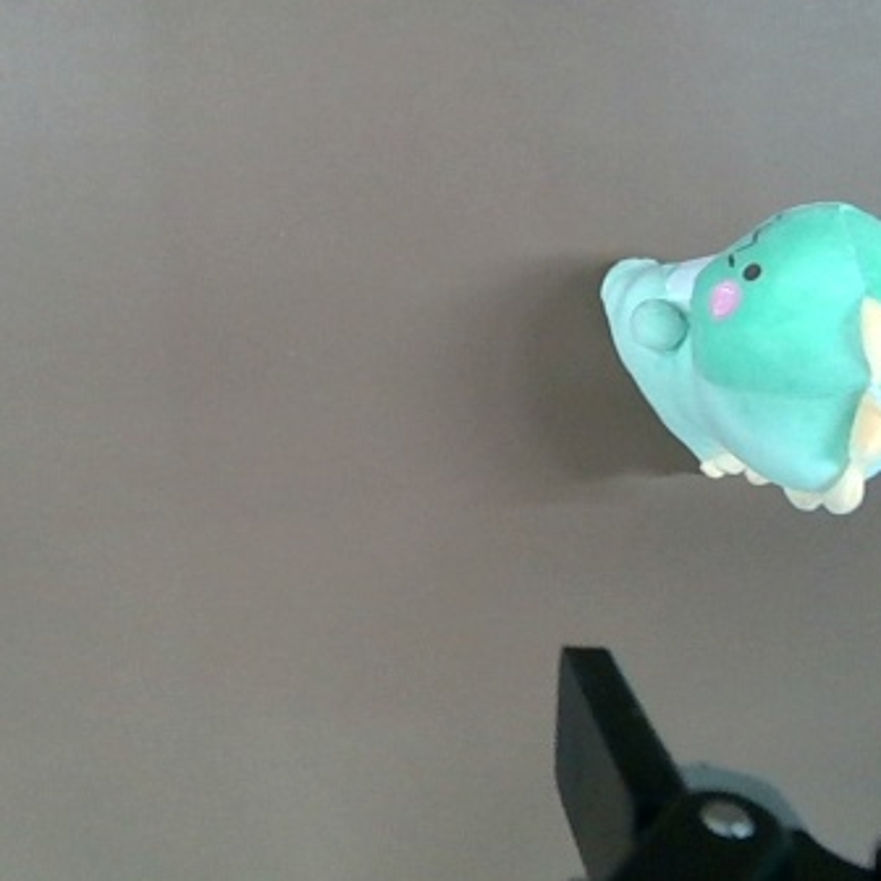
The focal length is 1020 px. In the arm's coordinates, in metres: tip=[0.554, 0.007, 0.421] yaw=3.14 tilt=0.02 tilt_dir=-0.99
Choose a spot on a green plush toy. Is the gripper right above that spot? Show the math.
Green plush toy: at (793, 352)
Going straight down, the gripper lands at: (318, 331)
Offset right in the image: about 0.197 m
Offset up in the image: about 0.011 m (measured parallel to the ground, though from here the point appears below the landing spot)
Image right, in the arm's axes = (cos(yaw), sin(yaw)) = (cos(3.14), sin(3.14)) = (-1.000, 0.002)
Image up, in the arm's axes = (-sin(yaw), cos(yaw)) = (-0.002, -1.000)
Move = offset right * image right + offset up * image up = 0.197 * (-1.000, 0.002) + 0.011 * (-0.002, -1.000) = (-0.197, -0.011) m
Target = tip + move = (0.554, 0.007) + (-0.197, -0.011) = (0.357, -0.004) m
Length of the move = sqrt((-0.197)^2 + (-0.011)^2) = 0.197 m
Lined up (within 0.02 m)? 0.197 >= 0.02, so no
